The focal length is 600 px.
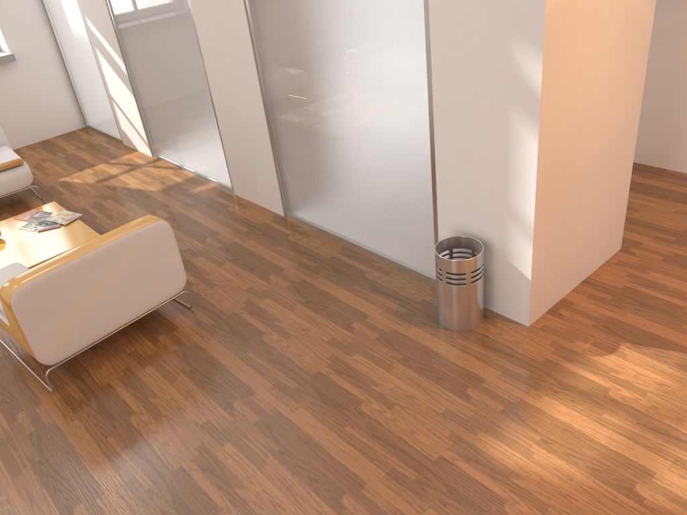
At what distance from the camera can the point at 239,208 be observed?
15.9 feet

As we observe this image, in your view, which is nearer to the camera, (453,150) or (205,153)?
(453,150)

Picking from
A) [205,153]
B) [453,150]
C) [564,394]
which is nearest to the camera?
[564,394]

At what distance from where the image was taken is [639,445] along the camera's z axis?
246 centimetres

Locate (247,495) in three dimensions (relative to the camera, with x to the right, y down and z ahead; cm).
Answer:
(-40, 98, 247)

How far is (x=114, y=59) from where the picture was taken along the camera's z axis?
5.77 m

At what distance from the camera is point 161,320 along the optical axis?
11.9ft

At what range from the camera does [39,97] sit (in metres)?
6.90

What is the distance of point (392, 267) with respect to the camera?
3.83m

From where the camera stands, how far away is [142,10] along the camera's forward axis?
4.95m

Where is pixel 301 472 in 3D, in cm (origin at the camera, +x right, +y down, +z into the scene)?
(-18, 91, 254)

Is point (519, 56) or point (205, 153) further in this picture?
point (205, 153)

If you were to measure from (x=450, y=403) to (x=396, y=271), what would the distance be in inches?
46.3

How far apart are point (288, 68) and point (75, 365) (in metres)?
2.18

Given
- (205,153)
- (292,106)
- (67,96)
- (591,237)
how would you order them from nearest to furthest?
(591,237)
(292,106)
(205,153)
(67,96)

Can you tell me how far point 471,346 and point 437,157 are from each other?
100 cm

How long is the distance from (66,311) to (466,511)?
214cm

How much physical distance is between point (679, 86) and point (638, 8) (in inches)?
65.5

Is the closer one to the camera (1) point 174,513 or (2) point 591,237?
(1) point 174,513

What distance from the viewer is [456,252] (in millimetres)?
3226

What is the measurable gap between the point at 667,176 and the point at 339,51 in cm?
270

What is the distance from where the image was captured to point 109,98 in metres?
6.33

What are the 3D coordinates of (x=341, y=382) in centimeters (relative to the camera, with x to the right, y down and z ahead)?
(-1, 62, 298)
